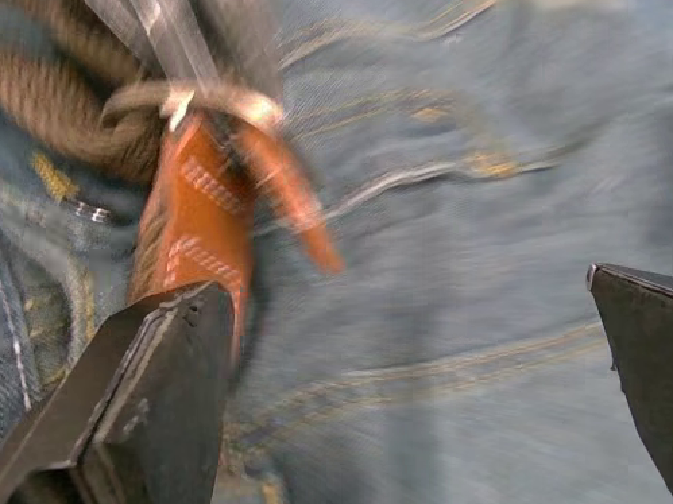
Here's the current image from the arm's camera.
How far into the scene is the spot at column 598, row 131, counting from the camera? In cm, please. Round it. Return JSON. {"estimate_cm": 21}
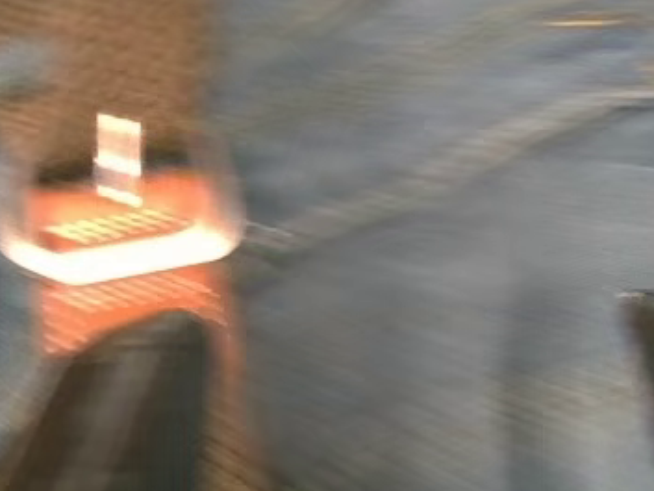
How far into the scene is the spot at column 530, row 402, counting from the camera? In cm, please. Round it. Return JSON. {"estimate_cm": 14}
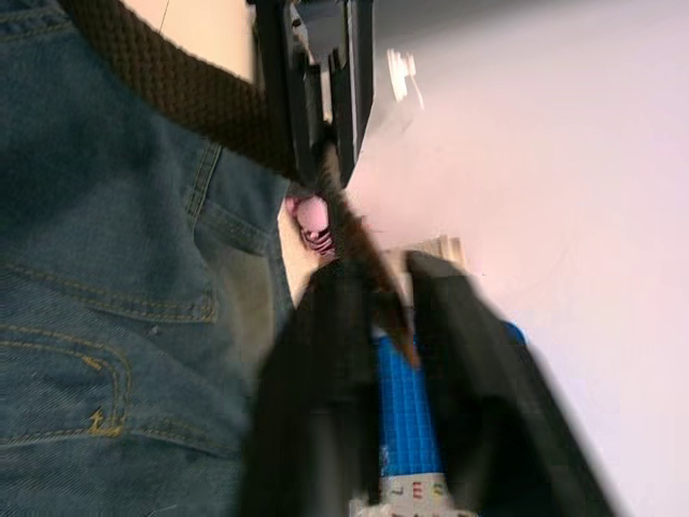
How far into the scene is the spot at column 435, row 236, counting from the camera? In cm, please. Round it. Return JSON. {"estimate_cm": 70}
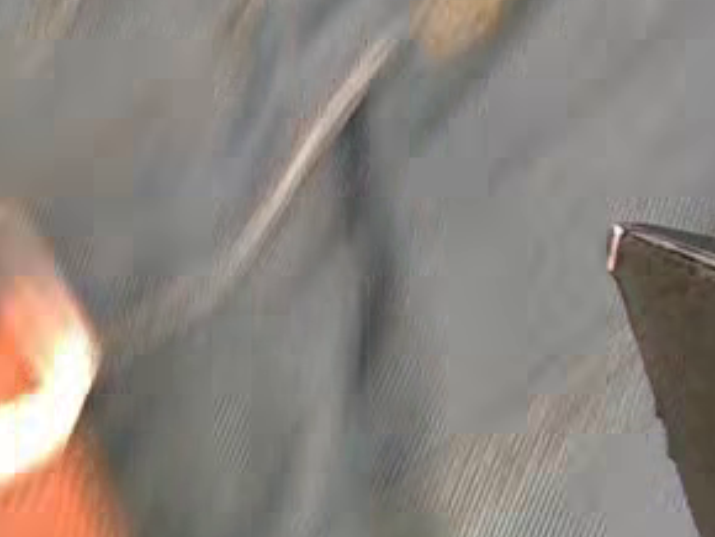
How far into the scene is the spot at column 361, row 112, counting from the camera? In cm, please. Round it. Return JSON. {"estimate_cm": 19}
